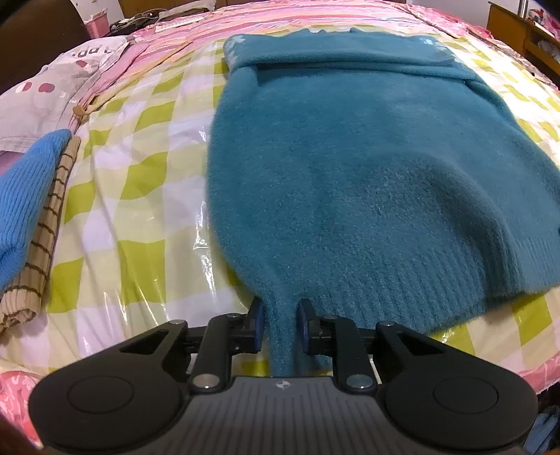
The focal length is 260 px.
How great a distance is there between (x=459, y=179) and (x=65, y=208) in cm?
41.2

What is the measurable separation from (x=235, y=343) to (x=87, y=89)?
0.62 m

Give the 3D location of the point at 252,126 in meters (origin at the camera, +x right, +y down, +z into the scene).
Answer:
(-0.028, -0.111, 0.230)

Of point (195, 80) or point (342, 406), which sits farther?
point (195, 80)

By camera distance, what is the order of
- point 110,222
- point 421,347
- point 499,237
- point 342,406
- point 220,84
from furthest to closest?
point 220,84
point 110,222
point 499,237
point 421,347
point 342,406

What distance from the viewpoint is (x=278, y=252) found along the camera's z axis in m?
0.17

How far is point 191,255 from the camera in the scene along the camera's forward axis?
0.623ft

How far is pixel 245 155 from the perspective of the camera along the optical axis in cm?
21.3

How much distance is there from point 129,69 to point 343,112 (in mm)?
650

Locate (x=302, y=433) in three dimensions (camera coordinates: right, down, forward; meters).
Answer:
(0.004, 0.039, 0.043)

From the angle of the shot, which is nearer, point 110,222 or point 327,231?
point 327,231

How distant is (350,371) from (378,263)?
0.11 m

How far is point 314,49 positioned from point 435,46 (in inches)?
10.24

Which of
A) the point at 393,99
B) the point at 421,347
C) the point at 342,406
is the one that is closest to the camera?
the point at 342,406

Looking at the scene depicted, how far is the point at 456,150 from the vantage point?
0.20m

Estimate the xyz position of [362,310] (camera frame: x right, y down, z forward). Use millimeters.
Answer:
(49, 41, 151)

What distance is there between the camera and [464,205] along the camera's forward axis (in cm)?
16.0

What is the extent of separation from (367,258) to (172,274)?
0.464 feet

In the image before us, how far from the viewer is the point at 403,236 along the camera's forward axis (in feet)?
0.55

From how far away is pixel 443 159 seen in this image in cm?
18.0

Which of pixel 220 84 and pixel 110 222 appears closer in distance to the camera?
pixel 110 222

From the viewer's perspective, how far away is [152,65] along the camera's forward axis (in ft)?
1.51

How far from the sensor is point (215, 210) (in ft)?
0.60
